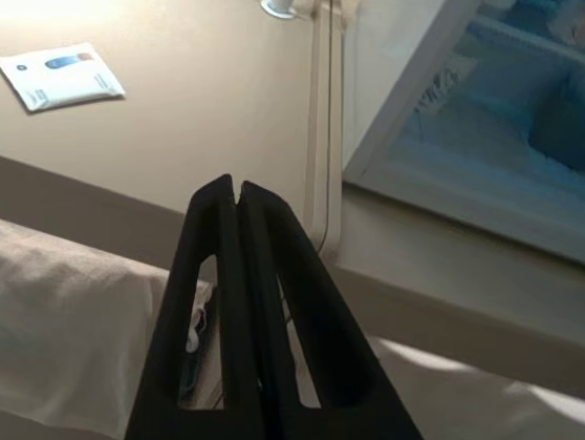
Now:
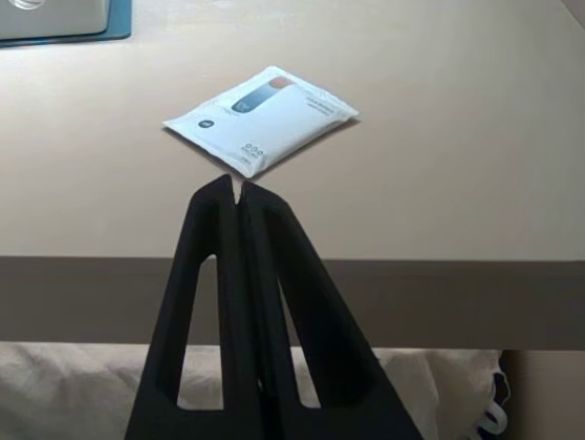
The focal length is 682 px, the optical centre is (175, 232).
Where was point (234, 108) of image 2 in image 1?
[46, 63]
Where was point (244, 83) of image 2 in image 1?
[61, 48]
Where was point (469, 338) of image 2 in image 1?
[139, 252]
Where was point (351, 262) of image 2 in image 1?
[68, 178]
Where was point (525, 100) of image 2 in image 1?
[238, 120]
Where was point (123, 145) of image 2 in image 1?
out of view
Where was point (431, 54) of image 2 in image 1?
[200, 71]
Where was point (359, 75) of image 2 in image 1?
[144, 69]
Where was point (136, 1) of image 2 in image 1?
out of view
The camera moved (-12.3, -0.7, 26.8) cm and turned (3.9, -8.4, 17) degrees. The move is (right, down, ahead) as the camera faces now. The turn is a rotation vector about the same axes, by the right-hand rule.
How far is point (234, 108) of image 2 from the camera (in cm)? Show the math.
Match in image 1: (46, 63)
Lens distortion: small
Without the rotation = (46, 63) rotated by (-3.9, 8.4, -17) degrees = (112, 143)
Shift in x = 112 - 234 = -122 px
Pixels from centre = 112 - 175 = -63 px
Depth = (focal length * move right - pixels from centre * move ahead) / shift = (682 * (-12.3) - (-63) * 26.8) / (-122) = (-8388.6 - (-1688.4)) / (-122) = -6700.2 / (-122) = 54.9 cm
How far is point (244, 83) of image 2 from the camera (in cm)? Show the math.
Match in image 1: (61, 48)
Lens distortion: small
Without the rotation = (61, 48) rotated by (-3.9, 8.4, -17) degrees = (121, 125)
Shift in x = 121 - 244 = -123 px
Pixels from centre = 121 - 175 = -54 px
Depth = (focal length * move right - pixels from centre * move ahead) / shift = (682 * (-12.3) - (-54) * 26.8) / (-123) = (-8388.6 - (-1447.2)) / (-123) = -6941.4 / (-123) = 56.4 cm
